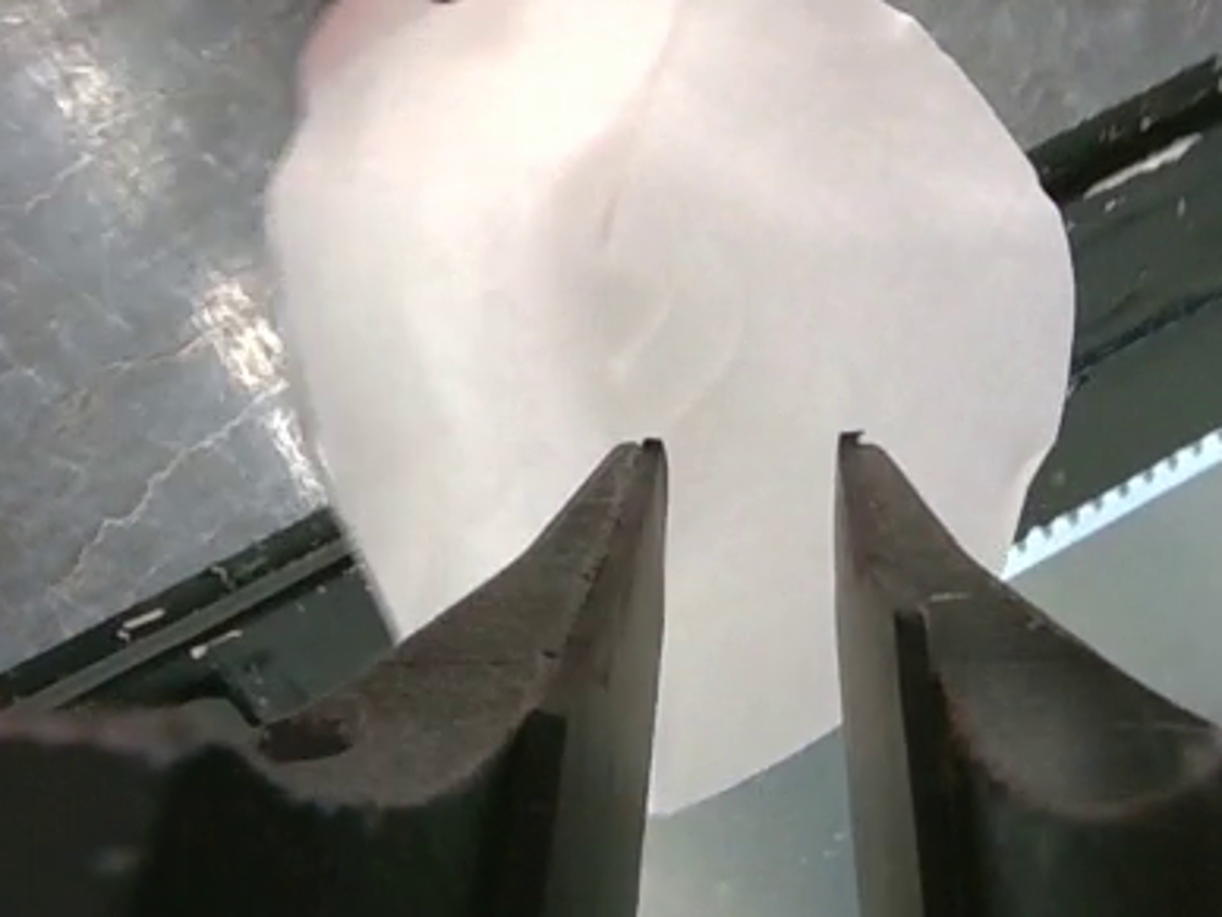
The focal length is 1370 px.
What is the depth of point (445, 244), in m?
0.153
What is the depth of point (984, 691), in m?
0.080
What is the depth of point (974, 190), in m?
0.170
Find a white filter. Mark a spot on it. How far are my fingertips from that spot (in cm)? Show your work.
Where the fingertips would meet: at (748, 464), depth ≈ 14.9 cm
White filter: at (662, 212), depth ≈ 16.2 cm
Forward = object depth - fingertip depth = 16.2 - 14.9 = 1.3 cm
Right of the fingertips ≈ -1.0 cm
Down from the fingertips ≈ -2.8 cm
Total distance = √(forward² + right² + down²) = √(1.3² + (-1.0)² + (-2.8)²) = 3.2 cm
